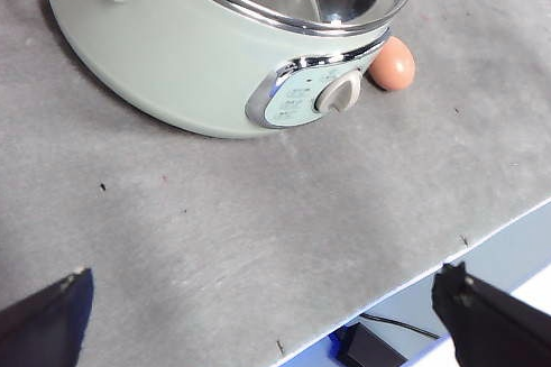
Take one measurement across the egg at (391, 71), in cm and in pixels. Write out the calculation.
Physical size ≈ 4.7 cm
Edges: (381, 88), (408, 48)
Size in pixels = sqrt((408 - 381)^2 + (88 - 48)^2) = 48 px
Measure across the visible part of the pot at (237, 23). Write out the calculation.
Physical size ≈ 21.7 cm
Edges: (58, 24), (388, 24)
Size in pixels = 388 - 58 = 330 px
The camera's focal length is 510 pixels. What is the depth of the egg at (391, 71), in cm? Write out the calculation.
Distance = focal length * physical size / size in pixels = 510 * 4.7 / 48 = 49.9 cm
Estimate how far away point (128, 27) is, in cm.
30.0
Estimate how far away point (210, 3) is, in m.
0.270
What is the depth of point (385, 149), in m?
0.480
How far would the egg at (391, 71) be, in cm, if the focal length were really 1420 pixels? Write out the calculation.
Distance = focal length * physical size / size in pixels = 1420 * 4.7 / 48 = 139.0 cm
